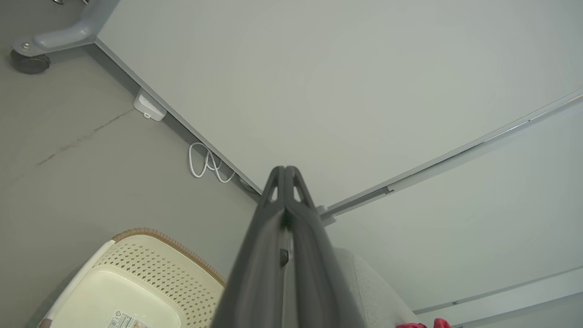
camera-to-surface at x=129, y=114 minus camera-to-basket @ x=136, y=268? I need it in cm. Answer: Around 21.3 cm, I think.
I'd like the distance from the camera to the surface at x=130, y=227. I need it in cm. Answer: It's roughly 50.6 cm from the lens.
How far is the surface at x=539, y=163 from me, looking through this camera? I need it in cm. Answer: I'd say 76.9 cm.
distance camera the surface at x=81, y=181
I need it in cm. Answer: It's 46.8 cm away.
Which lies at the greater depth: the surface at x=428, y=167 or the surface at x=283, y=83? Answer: The surface at x=428, y=167, I'd say.
